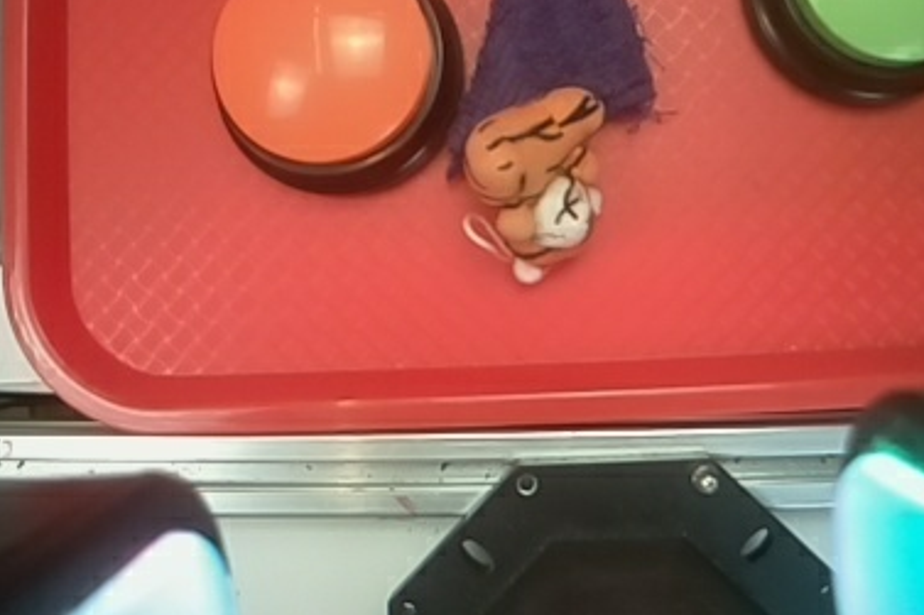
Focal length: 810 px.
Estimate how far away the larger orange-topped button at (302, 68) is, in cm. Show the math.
Physical size ≈ 8.2 cm
Endpoints: (212, 68), (462, 68)
Apparent size = 462 - 212 = 250 px
Distance from the camera = focal length × physical size / apparent size = 810 × 8.2 / 250 = 26.6 cm
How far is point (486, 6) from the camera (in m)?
0.294
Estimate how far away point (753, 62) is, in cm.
29.5
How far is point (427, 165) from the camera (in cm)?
29.0
